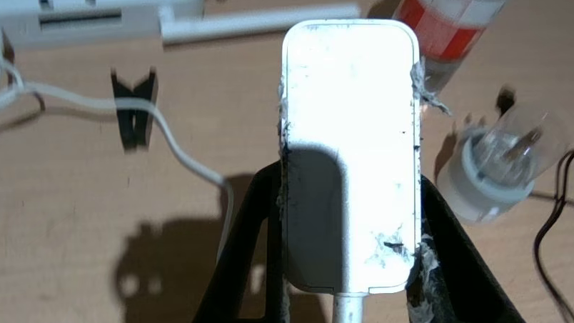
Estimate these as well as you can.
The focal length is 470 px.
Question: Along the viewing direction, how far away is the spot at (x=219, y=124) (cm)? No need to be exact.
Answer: 39 centimetres

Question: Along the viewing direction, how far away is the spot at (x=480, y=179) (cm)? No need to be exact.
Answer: 34 centimetres

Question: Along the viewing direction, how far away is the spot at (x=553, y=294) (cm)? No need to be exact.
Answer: 34 centimetres

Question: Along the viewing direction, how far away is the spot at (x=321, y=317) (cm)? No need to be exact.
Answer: 31 centimetres

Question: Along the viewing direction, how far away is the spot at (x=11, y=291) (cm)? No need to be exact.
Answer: 31 centimetres

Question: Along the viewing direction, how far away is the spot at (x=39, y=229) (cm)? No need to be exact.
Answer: 33 centimetres

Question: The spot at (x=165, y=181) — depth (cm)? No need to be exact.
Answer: 36 centimetres

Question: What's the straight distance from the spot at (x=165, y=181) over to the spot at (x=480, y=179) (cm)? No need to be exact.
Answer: 24 centimetres

